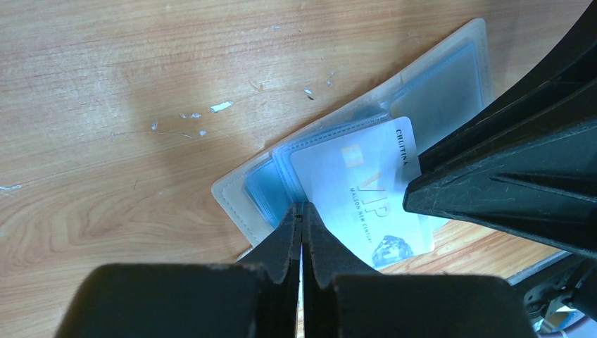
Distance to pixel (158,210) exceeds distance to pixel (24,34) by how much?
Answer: 3.7 cm
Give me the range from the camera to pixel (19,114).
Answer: 9.8 cm
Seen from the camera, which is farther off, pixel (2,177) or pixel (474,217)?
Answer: pixel (474,217)
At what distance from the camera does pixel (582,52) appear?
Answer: 10.8 cm
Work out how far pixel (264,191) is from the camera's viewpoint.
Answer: 14.1 cm
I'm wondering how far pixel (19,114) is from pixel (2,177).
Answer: 2.4 cm
